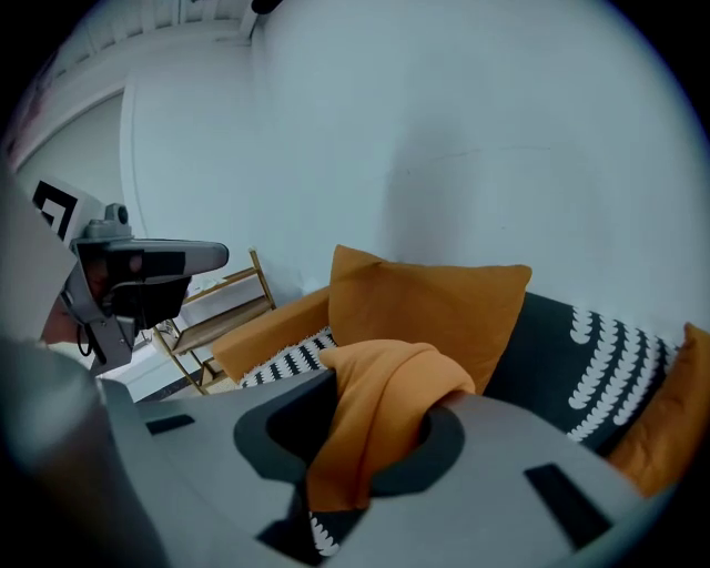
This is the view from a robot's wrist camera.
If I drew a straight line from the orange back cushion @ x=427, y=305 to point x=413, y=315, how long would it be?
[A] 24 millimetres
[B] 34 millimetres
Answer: [B]
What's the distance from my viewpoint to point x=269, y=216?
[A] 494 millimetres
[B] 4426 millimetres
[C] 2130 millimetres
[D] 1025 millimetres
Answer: [D]
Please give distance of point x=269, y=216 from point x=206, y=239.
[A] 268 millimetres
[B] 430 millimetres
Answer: [B]
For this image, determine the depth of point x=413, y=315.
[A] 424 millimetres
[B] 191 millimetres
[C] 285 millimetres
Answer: [C]
